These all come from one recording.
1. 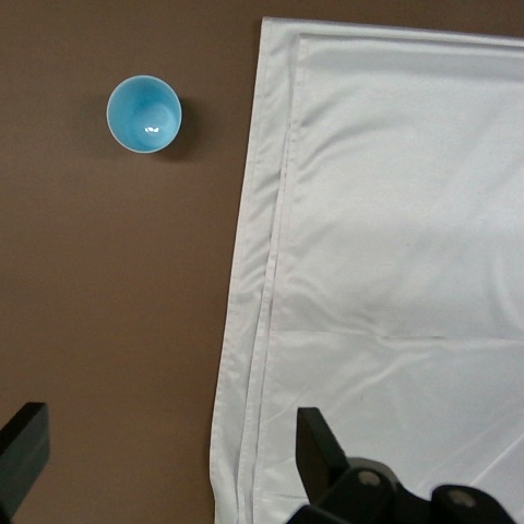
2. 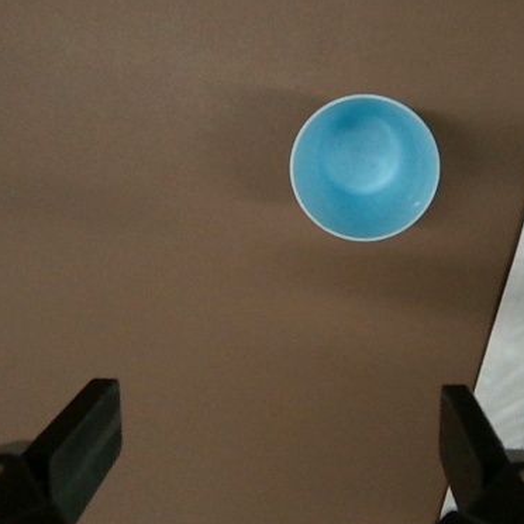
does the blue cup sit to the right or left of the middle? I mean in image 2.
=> Right
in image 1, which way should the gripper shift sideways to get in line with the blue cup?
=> Left
